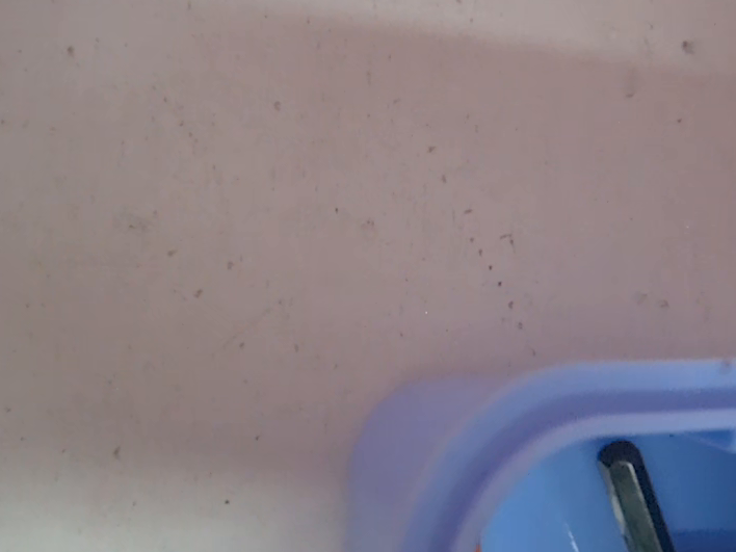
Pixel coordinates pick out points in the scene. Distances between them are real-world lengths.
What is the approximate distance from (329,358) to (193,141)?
4.9cm

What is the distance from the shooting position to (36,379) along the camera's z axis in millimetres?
134

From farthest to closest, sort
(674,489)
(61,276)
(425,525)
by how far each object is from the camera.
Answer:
(674,489), (61,276), (425,525)

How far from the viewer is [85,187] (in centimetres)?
13.6

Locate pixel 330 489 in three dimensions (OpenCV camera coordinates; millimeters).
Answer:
(-7, 42, 145)

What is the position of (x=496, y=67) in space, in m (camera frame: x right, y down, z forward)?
(0.029, -0.043, 0.154)

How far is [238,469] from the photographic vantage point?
0.142m

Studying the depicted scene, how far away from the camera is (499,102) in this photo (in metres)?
0.155

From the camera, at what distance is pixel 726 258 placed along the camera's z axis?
0.549ft

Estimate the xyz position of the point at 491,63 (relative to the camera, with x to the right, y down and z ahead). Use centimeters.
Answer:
(2.8, -4.4, 15.4)

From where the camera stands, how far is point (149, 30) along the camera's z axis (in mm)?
139

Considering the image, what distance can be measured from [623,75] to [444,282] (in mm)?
64

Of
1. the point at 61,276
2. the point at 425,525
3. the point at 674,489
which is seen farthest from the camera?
the point at 674,489

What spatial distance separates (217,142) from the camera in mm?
141

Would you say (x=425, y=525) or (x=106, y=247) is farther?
(x=106, y=247)

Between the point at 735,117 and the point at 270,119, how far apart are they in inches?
4.47

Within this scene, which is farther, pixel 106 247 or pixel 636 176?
pixel 636 176

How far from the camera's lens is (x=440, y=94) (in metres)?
0.152

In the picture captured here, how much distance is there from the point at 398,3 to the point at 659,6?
65 mm

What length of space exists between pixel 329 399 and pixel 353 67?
0.065 meters

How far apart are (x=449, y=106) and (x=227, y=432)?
8.0cm

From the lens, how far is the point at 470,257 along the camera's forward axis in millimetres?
153
